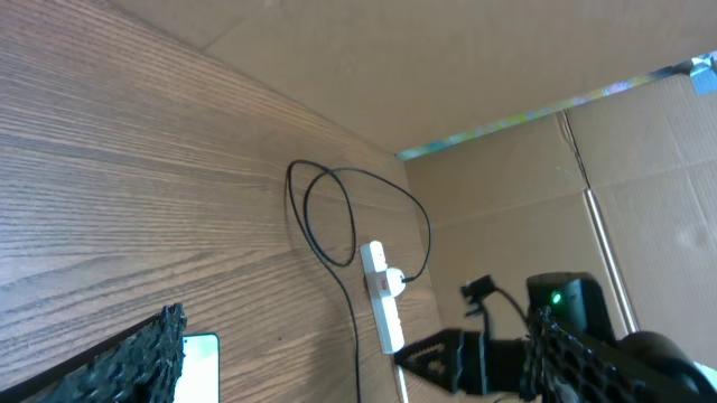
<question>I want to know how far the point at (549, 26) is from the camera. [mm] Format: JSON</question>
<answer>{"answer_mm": 569}</answer>
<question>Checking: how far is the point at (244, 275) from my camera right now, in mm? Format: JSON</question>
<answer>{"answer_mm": 422}</answer>
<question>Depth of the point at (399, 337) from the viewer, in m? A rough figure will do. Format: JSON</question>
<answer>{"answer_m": 0.68}</answer>
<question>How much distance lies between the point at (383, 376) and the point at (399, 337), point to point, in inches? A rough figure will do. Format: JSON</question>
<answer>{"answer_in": 3}</answer>
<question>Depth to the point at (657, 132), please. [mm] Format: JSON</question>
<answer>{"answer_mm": 844}</answer>
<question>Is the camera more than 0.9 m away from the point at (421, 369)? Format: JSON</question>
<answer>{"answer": false}</answer>
